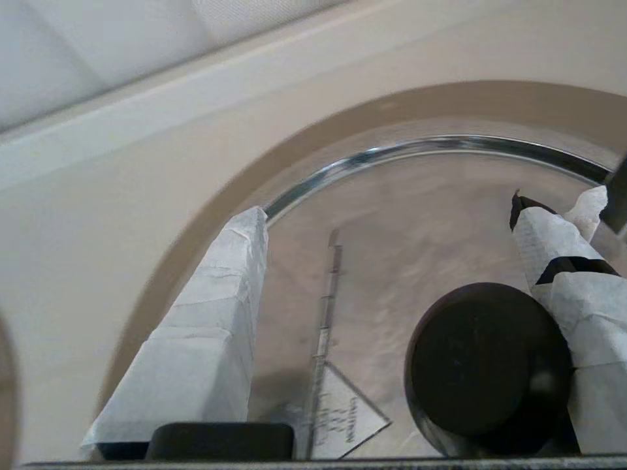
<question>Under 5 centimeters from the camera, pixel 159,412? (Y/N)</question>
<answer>N</answer>
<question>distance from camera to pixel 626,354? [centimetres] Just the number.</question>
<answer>6.5</answer>
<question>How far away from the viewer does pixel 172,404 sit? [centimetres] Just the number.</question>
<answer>6.8</answer>
